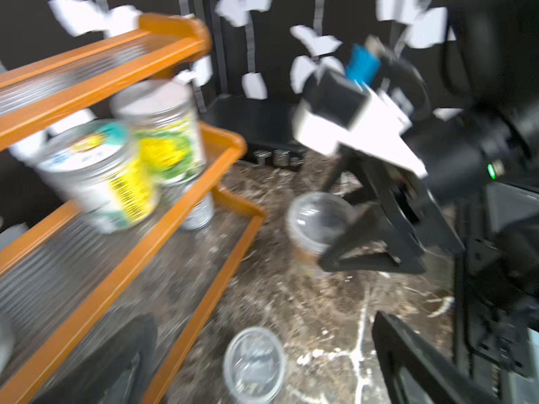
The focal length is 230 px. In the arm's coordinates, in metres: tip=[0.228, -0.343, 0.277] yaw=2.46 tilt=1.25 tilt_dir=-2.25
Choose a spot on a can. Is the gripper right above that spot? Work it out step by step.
Can: pixel (89, 164)
Spot straight below the gripper: (267, 391)
Offset right in the image ≈ -0.156 m
Offset up in the image ≈ 0.129 m
Image right, in the arm's axes = (cos(yaw), sin(yaw)) = (cos(2.46), sin(2.46)) = (-0.777, 0.630)
Image up, in the arm's axes = (-sin(yaw), cos(yaw)) = (-0.630, -0.777)
Move = offset right × image right + offset up × image up = -0.156 × (-0.777, 0.630) + 0.129 × (-0.630, -0.777) = (0.040, -0.199) m
Target = tip + move = (0.228, -0.343) + (0.040, -0.199) = (0.268, -0.542) m
Distance to move = √(0.040² + (-0.199)²) = 0.203 m
Lined up (within 0.02 m)? 0.203 ≥ 0.02, so no
